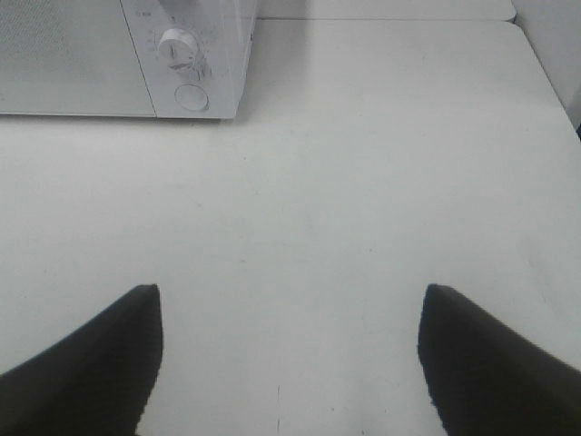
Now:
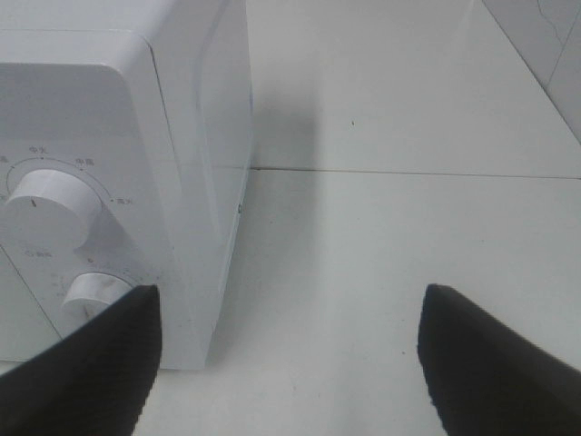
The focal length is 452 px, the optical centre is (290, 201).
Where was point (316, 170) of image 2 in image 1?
[307, 19]
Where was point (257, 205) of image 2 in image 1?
[263, 41]
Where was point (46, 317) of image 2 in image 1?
[141, 70]
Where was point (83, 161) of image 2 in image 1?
out of view
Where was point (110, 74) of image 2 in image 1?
out of view
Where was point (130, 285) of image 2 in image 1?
[194, 38]
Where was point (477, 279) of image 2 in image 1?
[416, 79]
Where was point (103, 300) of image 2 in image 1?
[182, 40]
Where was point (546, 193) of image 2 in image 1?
[477, 30]
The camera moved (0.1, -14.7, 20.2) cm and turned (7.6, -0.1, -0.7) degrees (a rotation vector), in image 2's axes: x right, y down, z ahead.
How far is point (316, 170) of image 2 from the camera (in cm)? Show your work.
Match in image 1: (307, 19)
Lens distortion: small
Corrected for the turn = (307, 19) rotated by (-7.6, 0.1, 0.7) degrees = (309, 86)
Disparity in y = 86 - 170 = -84 px
Pixels from centre = 86 - 201 = -115 px
Depth = (focal length * move down - pixels from centre * move ahead) / disparity = (452 * (-14.7) - (-115) * 20.2) / (-84) = (-6644.4 - (-2323)) / (-84) = -4321.4 / (-84) = 51.4 cm
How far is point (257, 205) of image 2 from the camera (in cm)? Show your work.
Match in image 1: (263, 41)
Lens distortion: small
Corrected for the turn = (263, 41) rotated by (-7.6, 0.1, 0.7) degrees = (266, 106)
Disparity in y = 106 - 205 = -99 px
Pixels from centre = 106 - 201 = -95 px
Depth = (focal length * move down - pixels from centre * move ahead) / disparity = (452 * (-14.7) - (-95) * 20.2) / (-99) = (-6644.4 - (-1919)) / (-99) = -4725.4 / (-99) = 47.7 cm
